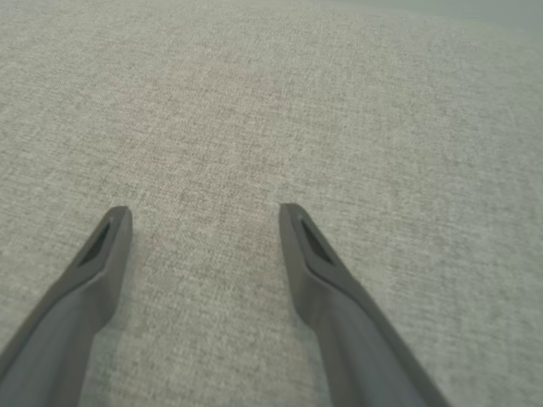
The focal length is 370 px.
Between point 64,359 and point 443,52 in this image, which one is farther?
point 443,52

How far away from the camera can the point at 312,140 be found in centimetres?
14.4

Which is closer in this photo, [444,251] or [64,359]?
[64,359]

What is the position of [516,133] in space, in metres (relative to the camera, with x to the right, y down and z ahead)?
(0.095, -0.028, 0.167)

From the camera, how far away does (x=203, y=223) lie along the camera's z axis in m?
0.113

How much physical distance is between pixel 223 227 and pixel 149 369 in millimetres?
45

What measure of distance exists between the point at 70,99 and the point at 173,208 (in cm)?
7.6

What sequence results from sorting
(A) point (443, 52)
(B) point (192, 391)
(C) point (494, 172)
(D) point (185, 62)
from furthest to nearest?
1. (A) point (443, 52)
2. (D) point (185, 62)
3. (C) point (494, 172)
4. (B) point (192, 391)

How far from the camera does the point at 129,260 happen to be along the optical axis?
100 millimetres

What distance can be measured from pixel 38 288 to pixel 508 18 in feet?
2.174

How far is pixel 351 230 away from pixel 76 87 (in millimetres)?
126

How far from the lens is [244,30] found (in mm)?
206

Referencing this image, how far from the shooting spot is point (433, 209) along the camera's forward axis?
0.130m

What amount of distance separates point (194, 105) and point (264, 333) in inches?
3.78

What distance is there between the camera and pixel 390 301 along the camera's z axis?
10.7 cm

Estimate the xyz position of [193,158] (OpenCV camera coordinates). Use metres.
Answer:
(-0.028, -0.016, 0.129)

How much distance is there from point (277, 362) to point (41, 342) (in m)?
0.054

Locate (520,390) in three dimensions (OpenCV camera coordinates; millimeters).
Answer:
(57, 43, 99)

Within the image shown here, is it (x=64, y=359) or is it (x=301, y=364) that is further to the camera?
(x=301, y=364)

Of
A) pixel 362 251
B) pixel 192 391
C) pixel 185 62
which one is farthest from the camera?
pixel 185 62

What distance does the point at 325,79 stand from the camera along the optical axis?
0.579ft

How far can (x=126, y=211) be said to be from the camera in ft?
0.317

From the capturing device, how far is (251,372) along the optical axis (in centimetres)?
8.9
